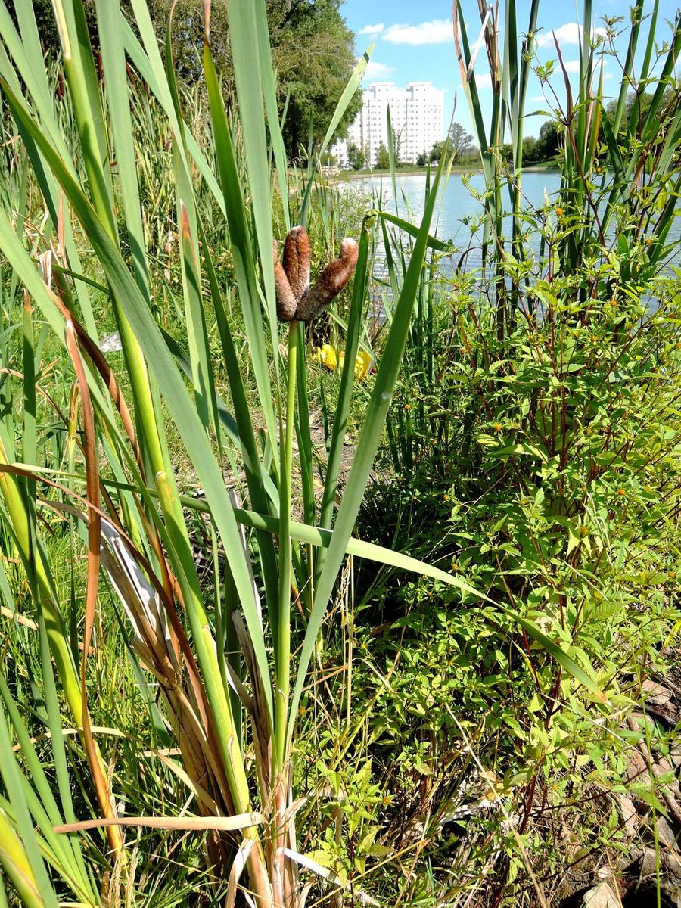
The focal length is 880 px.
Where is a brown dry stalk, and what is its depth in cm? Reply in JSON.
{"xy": [91, 582], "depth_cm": 139.1}
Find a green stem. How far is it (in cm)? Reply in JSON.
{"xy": [285, 558], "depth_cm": 140.7}
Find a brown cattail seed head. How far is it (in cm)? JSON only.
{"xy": [328, 281], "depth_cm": 132.7}
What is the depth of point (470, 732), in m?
1.988
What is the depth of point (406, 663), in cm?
204.6
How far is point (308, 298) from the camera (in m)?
1.359
